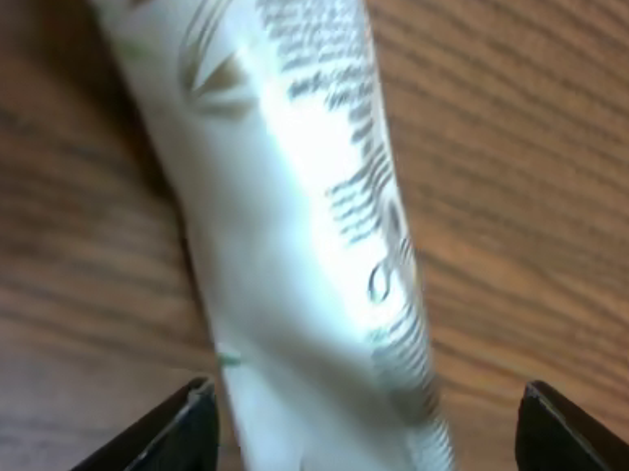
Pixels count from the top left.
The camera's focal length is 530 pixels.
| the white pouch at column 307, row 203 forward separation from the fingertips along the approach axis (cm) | 0.9 |
